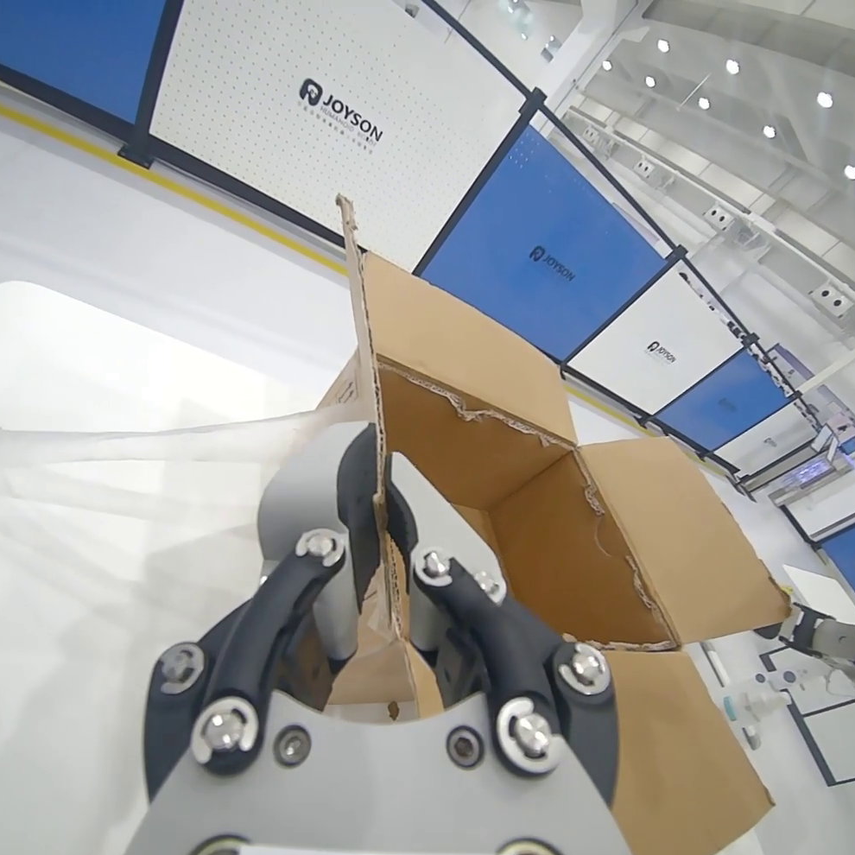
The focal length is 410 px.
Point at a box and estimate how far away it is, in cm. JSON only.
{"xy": [617, 542], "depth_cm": 41.3}
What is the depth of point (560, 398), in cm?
50.1
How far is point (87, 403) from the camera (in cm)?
36.1
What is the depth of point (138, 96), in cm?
166.4
